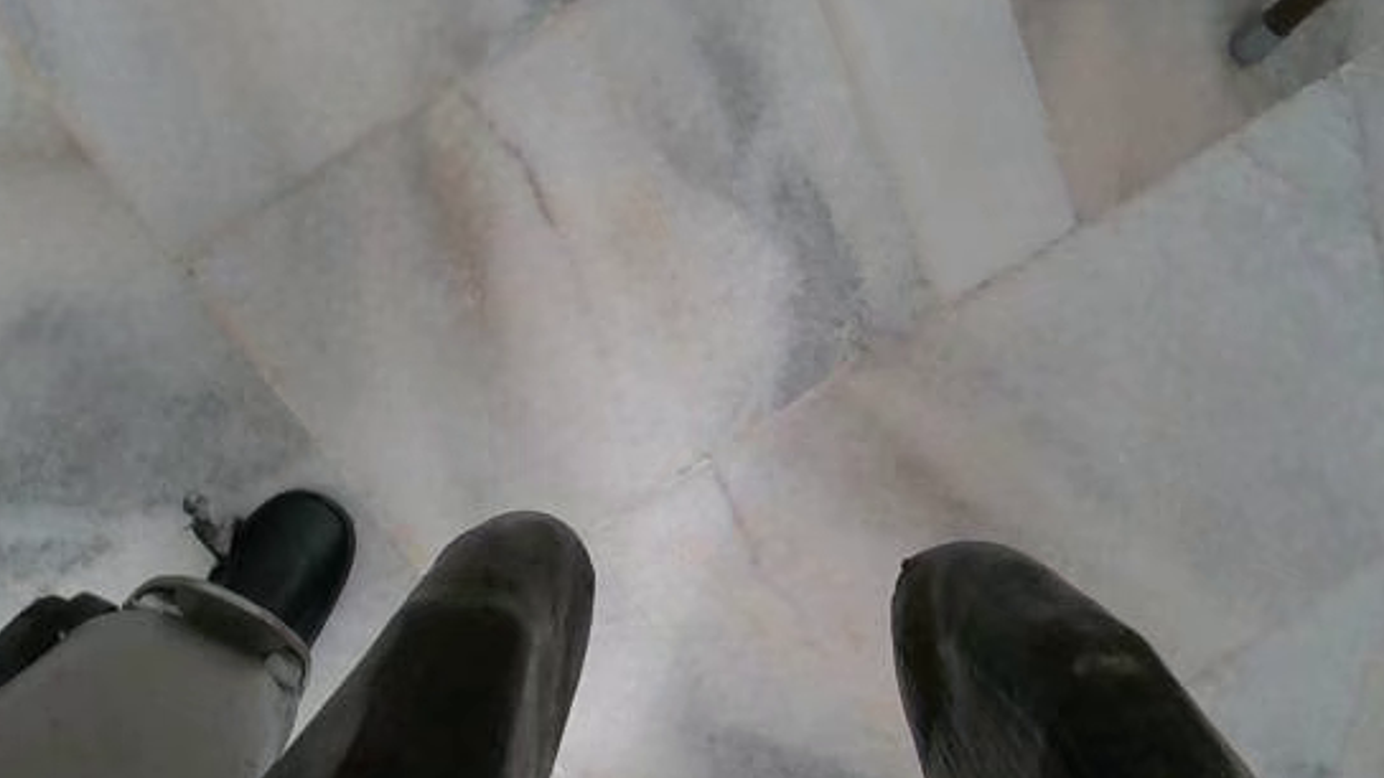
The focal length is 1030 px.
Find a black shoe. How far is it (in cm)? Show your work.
Pixel: (291, 550)
Opposite edges: (236, 529), (345, 583)
Apparent size = √((345 - 236)² + (583 - 529)²) = 122 px
Physical size ≈ 7.4 cm
Depth = focal length · physical size / apparent size = 1030 · 7.4 / 122 = 62.5 cm
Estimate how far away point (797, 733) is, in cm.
73.2
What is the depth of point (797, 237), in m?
0.67
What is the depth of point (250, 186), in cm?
61.5
